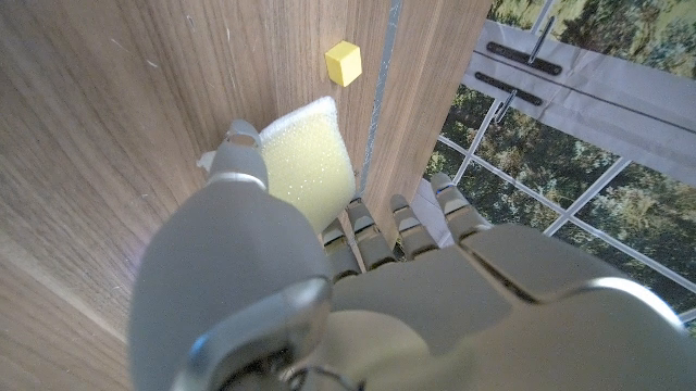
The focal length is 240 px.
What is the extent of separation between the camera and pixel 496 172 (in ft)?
1.649

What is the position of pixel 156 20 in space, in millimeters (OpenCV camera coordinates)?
(-112, -100, 145)

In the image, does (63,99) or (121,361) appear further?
(121,361)

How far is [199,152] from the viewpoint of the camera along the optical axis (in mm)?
204

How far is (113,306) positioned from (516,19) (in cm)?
63.3

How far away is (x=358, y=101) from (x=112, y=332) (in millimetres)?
348

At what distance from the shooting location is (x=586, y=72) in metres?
0.352

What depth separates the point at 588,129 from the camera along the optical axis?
374 mm

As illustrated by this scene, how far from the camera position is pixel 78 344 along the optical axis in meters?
0.221

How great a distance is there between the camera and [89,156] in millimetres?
156

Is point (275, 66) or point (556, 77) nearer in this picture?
point (275, 66)

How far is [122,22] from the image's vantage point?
0.447 feet

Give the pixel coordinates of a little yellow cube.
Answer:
[345,61]

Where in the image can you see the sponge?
(310, 158)

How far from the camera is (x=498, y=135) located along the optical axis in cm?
47.2

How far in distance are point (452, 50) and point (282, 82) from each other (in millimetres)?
327

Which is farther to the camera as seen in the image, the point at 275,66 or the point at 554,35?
the point at 554,35

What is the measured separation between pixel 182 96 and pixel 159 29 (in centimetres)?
3.8

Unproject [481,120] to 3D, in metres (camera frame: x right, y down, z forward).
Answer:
(0.278, -0.150, 0.487)
